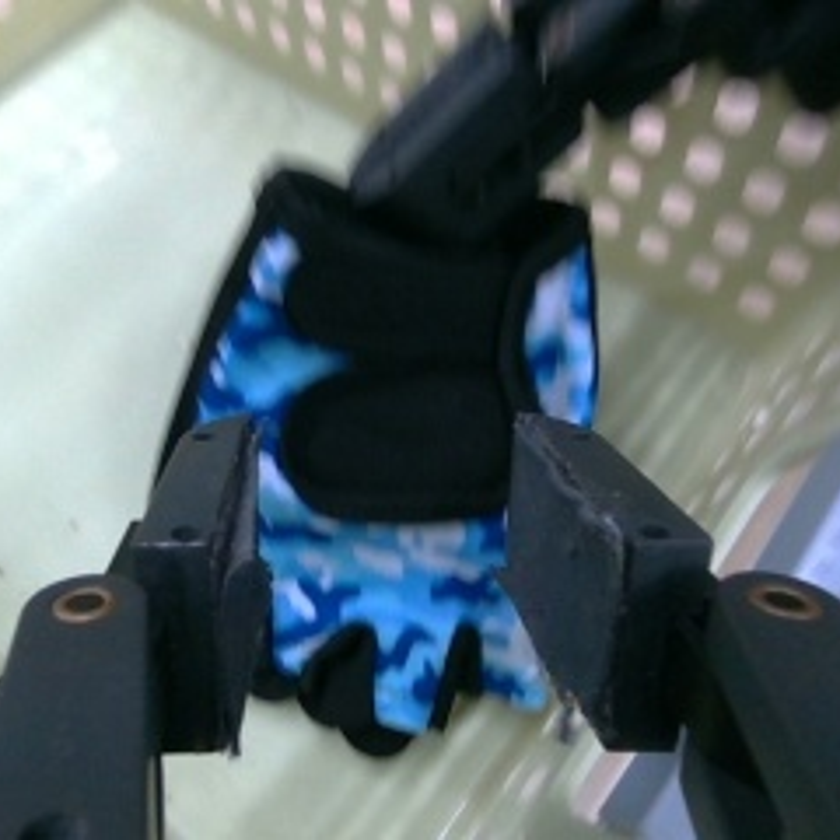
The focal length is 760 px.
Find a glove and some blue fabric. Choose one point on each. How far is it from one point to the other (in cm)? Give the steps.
Glove: pixel (383, 341), depth ~ 14.6 cm
Blue fabric: pixel (390, 575), depth ~ 16.2 cm
Difference across the image ~ 4.8 cm
Depth difference = 16.2 - 14.6 = 1.6 cm
Straight-line distance = sqrt(difference across the image**2 + depth difference**2) = sqrt(4.8**2 + 1.6**2) = 5.1 cm
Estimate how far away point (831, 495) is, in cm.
11.4
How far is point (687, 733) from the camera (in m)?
0.071
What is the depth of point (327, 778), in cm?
17.4
